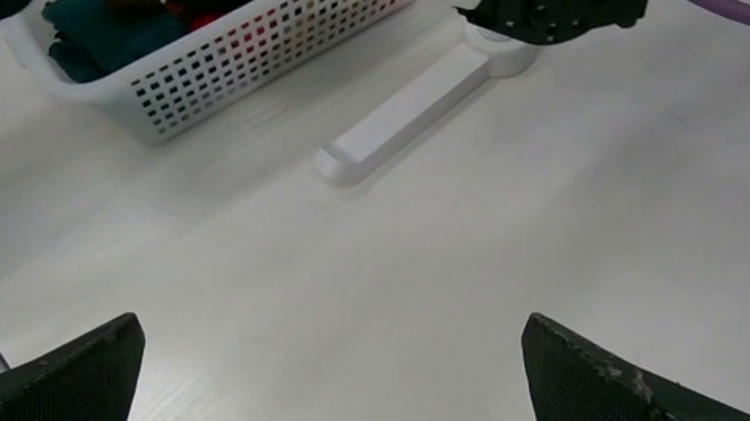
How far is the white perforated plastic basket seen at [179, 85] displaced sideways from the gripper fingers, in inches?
4.4 in to the left.
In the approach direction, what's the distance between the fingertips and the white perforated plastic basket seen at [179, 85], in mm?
About 282 mm along the axis.
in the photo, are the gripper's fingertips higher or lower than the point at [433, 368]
The gripper's fingertips are higher in the photo.
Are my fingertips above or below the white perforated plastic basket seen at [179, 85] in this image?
In the image, the fingertips are below the white perforated plastic basket seen at [179, 85].
